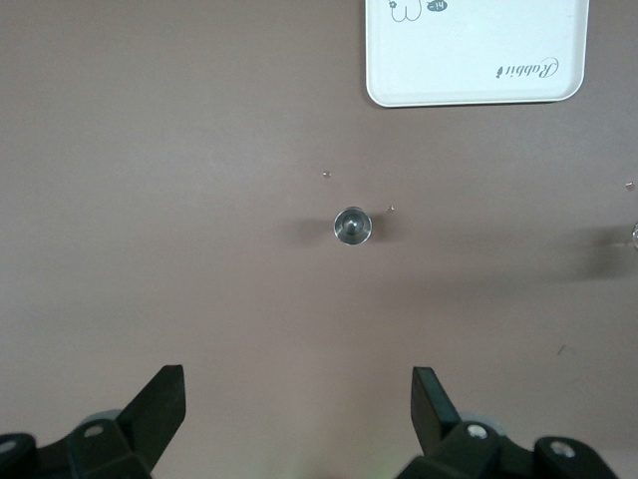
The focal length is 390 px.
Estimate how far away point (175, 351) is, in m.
0.654
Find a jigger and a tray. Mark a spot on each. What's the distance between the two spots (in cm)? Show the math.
Jigger: at (352, 227), depth: about 59.4 cm
Tray: at (476, 53), depth: about 56.0 cm
Offset in the image plane: about 30.9 cm
Depth offset = 59.4 - 56.0 = 3.4 cm
Straight-line distance = sqrt(offset in the image plane^2 + depth offset^2) = sqrt(30.9^2 + 3.4^2) = 31.1 cm
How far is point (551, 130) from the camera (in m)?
0.570
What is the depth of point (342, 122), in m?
0.587
